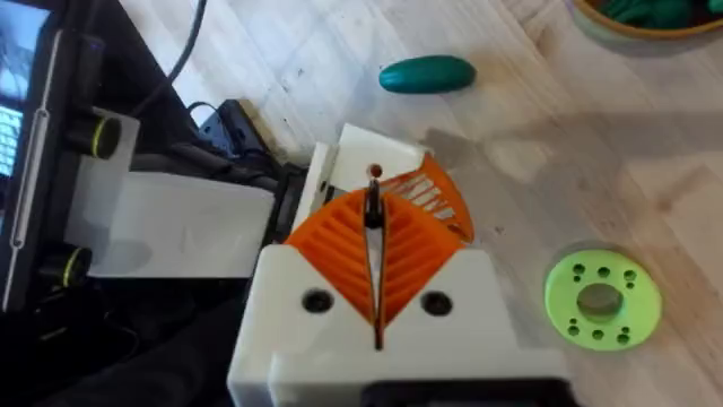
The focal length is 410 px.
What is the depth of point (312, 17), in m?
0.448
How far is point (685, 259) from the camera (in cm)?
34.6
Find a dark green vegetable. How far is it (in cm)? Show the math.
Position in the image: (435, 74)
Endpoints: (380, 74), (475, 74)
Size in the image = 475 - 380 = 95 px
Real size ≈ 8.9 cm
Depth = focal length · real size / size in the image = 410 · 8.9 / 95 = 38.4 cm
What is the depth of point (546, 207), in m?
0.383
